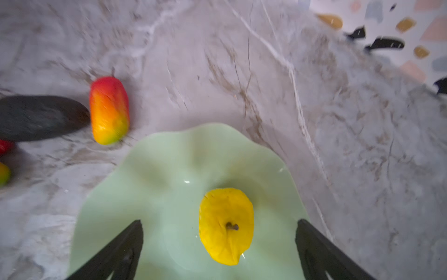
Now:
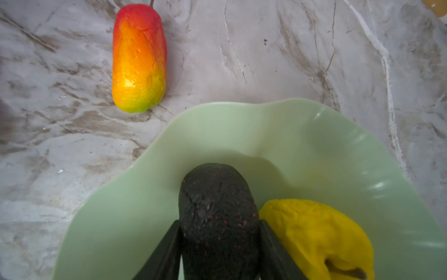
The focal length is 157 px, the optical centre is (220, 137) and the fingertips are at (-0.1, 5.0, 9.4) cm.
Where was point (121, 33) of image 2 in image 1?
[93, 98]
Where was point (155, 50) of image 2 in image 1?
[117, 104]
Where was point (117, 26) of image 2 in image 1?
[91, 94]
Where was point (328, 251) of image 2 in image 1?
[224, 218]
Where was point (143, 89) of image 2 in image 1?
[111, 130]
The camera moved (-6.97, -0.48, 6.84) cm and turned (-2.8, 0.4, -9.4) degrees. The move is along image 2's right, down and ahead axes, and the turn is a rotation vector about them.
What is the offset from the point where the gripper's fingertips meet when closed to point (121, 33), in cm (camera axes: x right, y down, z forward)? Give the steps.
In image 1: (93, 98)
Lens distortion: small
Corrected for the turn = (93, 98) rotated by (2.8, -0.4, 9.4) degrees = (98, 69)
Shift in y = 69 − 33 = 36 px
Pixels from centre = 69 − 137 = -68 px
Depth = (focal length × move down − pixels from centre × move ahead) ÷ shift = (157 × (-0.48) − (-68) × 6.84) ÷ 36 = (-75.36 − (-465.12)) ÷ 36 = 389.76 ÷ 36 = 10.8 cm
Right of the camera ≈ -6.8 cm
Down from the camera ≈ -6.7 cm
From the fingertips = (right, down, depth) − fingertips = (-6.8, -6.7, 10.8) − (-0.1, 5.0, 9.4) = (-6.7, -11.7, 1.4) cm
Between the fingers? no
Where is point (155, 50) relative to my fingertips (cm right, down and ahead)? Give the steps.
In image 1: (117, 104)
Lens distortion: small
Corrected for the turn = (117, 104) rotated by (2.8, -0.4, 9.4) degrees = (121, 79)
Shift in x = 121 − 155 = -34 px
Pixels from centre = 121 − 220 = -99 px
Depth = (focal length × move right − pixels from centre × move ahead) ÷ shift = (157 × (-6.97) − (-99) × 6.84) ÷ (-34) = (-1094.29 − (-677.16)) ÷ (-34) = -417.13 ÷ (-34) = 12.3 cm
Right of the camera ≈ -5.1 cm
Down from the camera ≈ -6.4 cm
From the fingertips = (right, down, depth) − fingertips = (-5.1, -6.4, 12.3) − (-0.1, 5.0, 9.4) = (-5.0, -11.4, 2.9) cm
Between the fingers? no
